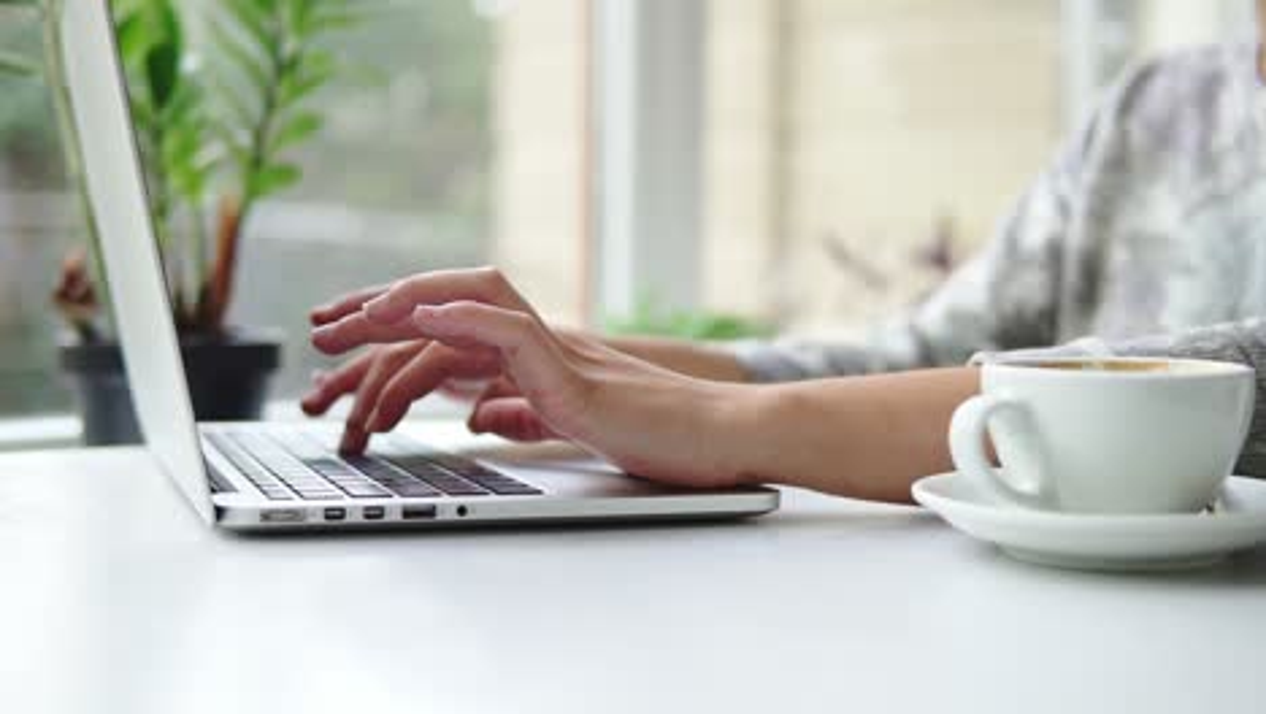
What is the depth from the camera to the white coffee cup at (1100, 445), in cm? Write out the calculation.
Opposite edges: (949, 435), (1247, 435)
Real span across the line of sight: about 12.4 cm
Span in pixels = 1247 - 949 = 298 px
Focal length: about 1570 px
Depth = focal length * real span / span in pixels = 1570 * 12.4 / 298 = 65.3 cm
